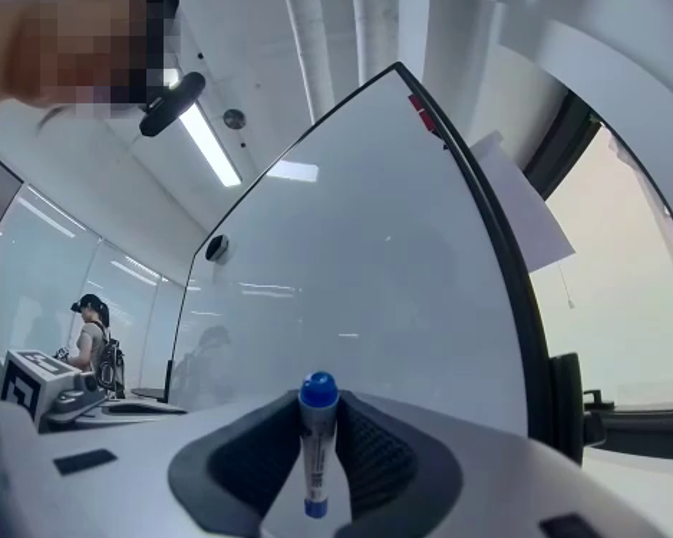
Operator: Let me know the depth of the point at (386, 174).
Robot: Roughly 11.3 inches.
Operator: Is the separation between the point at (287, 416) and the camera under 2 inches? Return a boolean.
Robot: False
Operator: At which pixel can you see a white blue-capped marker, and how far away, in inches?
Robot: (317, 444), 3.6 inches
